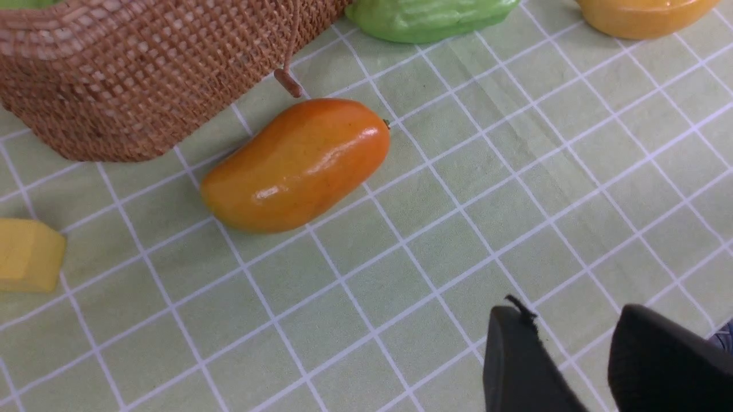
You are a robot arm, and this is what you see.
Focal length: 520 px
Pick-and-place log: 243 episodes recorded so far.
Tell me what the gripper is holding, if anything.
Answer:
The gripper isn't holding anything that can be seen.
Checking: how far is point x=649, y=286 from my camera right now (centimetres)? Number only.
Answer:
35
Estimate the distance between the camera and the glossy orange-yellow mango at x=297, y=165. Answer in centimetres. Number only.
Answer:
29
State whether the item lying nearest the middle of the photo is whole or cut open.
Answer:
It is whole.
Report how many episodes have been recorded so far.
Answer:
243 episodes
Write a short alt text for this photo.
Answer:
Orange mango beside a woven basket on a checked cloth
